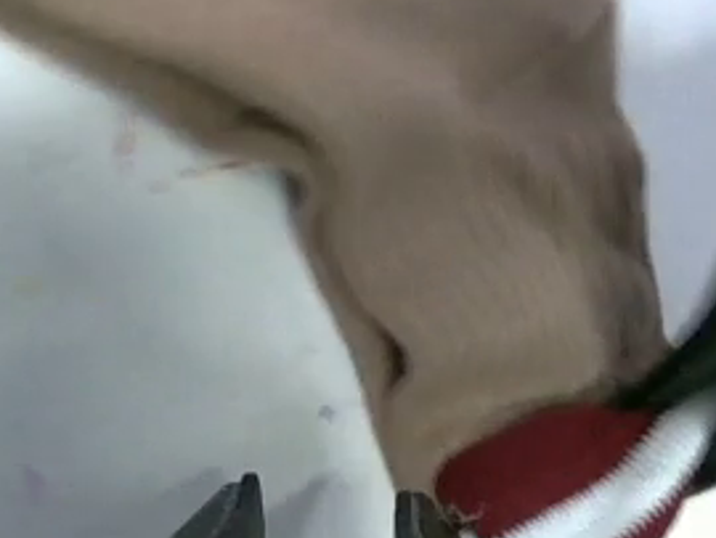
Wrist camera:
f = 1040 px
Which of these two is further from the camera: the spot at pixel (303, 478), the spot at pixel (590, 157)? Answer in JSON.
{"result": "spot at pixel (590, 157)"}

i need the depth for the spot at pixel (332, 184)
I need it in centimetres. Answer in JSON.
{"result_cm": 17}

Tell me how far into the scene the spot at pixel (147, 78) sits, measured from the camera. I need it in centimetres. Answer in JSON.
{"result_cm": 16}

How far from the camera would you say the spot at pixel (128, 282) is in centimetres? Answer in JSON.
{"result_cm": 15}

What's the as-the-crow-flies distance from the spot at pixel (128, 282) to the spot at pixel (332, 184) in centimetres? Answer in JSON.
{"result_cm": 4}

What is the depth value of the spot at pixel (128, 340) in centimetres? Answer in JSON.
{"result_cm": 15}

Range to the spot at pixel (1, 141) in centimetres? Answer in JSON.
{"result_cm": 14}

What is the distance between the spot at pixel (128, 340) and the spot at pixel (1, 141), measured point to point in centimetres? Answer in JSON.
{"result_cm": 3}

